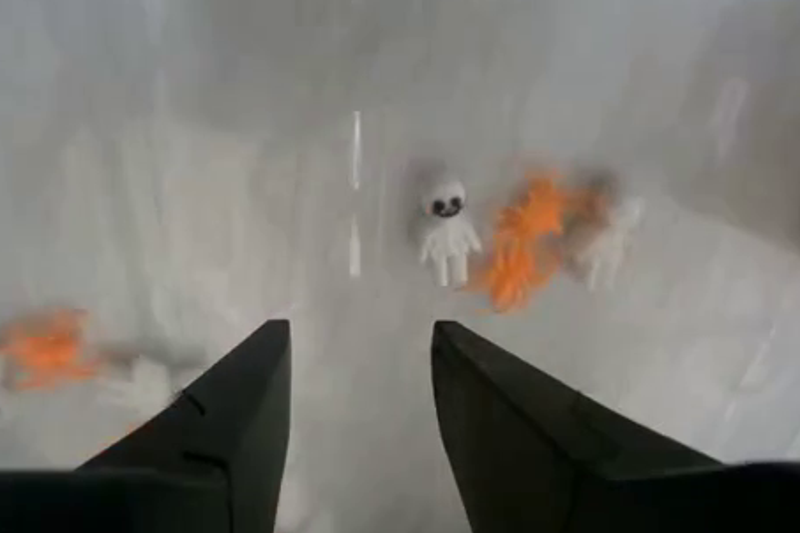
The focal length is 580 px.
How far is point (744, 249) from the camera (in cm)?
19.5
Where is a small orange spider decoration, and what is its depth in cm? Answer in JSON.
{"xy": [43, 345], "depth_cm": 17.7}
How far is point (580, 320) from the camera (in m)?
0.20
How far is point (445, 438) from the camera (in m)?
0.10
